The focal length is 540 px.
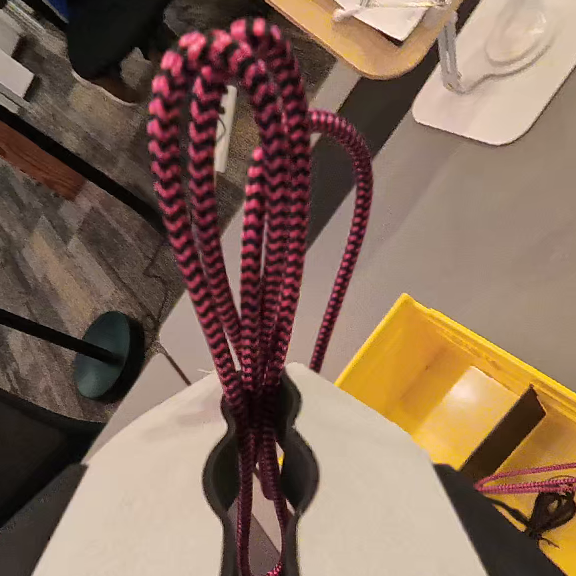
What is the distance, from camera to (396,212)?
719 mm

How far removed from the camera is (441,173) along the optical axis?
0.70 metres

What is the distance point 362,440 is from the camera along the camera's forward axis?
96 millimetres

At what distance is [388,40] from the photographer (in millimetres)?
574

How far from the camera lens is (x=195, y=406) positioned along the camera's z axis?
0.11 metres

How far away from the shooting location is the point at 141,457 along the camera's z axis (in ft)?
0.29

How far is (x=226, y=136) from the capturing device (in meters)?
2.08

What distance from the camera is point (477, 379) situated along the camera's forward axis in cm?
55.7
